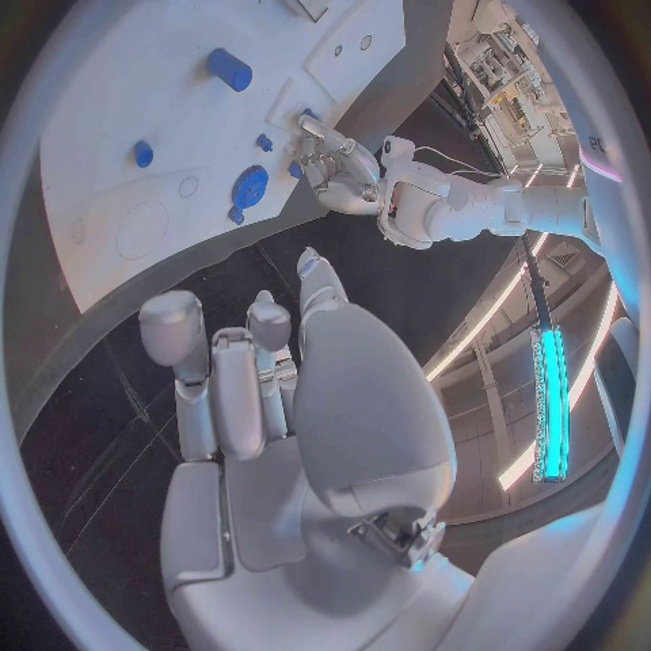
Do you think the surface at (429, 284) or the surface at (261, 246) is closer to the camera?
Options: the surface at (429, 284) | the surface at (261, 246)
the surface at (261, 246)
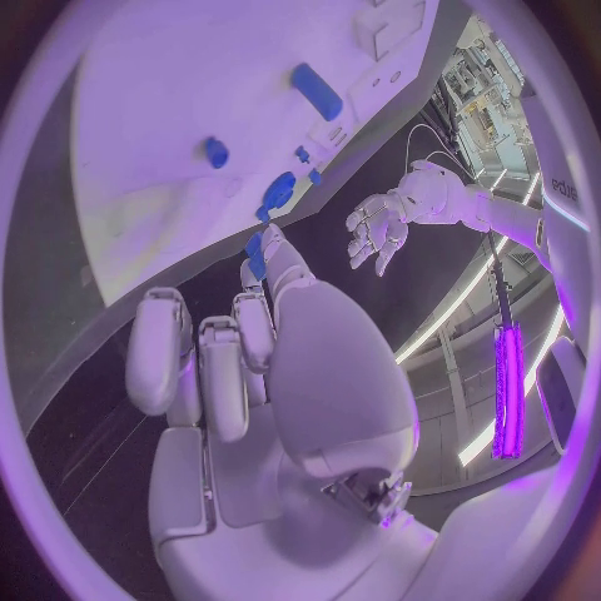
Do you think the surface at (164, 237) or the surface at (322, 137) is closer to the camera?
Options: the surface at (164, 237) | the surface at (322, 137)
the surface at (164, 237)
